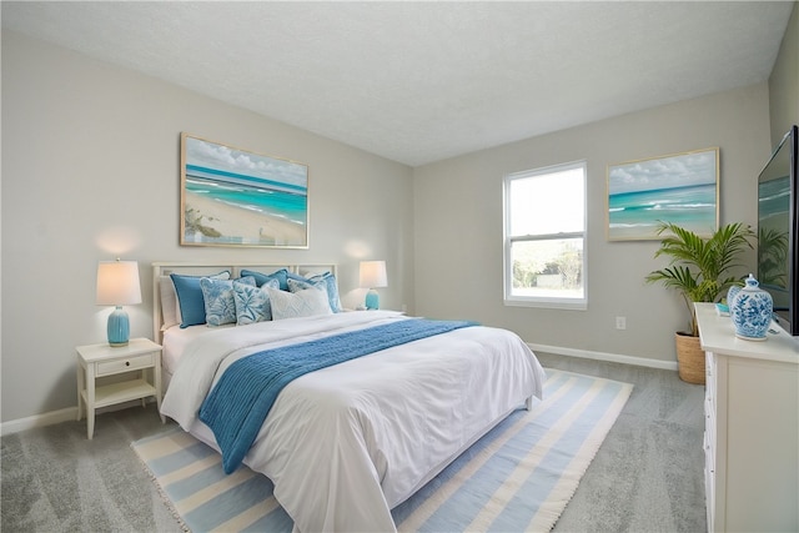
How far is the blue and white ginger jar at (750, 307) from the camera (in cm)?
131.2
